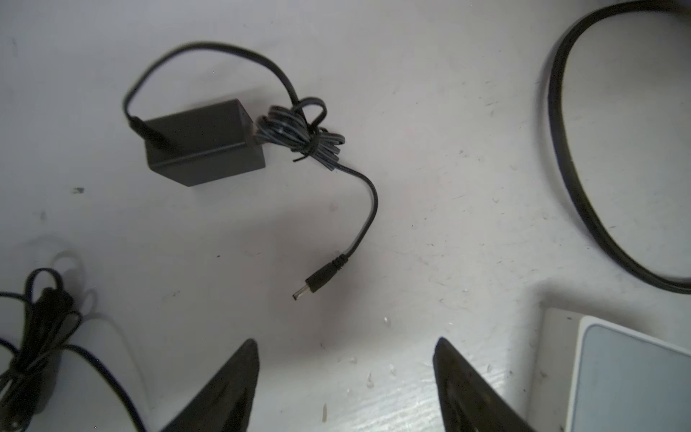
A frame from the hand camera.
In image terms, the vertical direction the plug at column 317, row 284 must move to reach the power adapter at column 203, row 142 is up.
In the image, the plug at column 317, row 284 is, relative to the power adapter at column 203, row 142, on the right.
